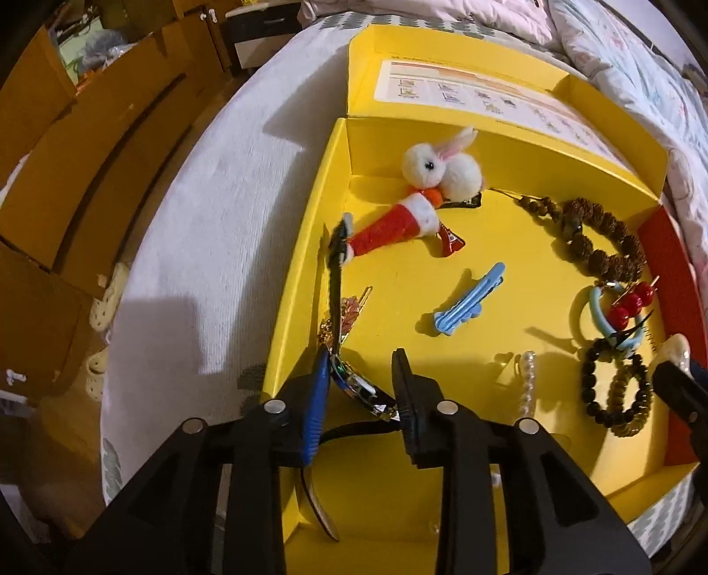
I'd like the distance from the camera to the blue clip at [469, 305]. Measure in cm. 14.4 cm
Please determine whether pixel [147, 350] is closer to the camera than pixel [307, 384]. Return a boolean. False
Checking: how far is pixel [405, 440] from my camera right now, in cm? 7.2 cm
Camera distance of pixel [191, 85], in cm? 68.2 cm
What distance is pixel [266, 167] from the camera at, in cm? 19.7 cm
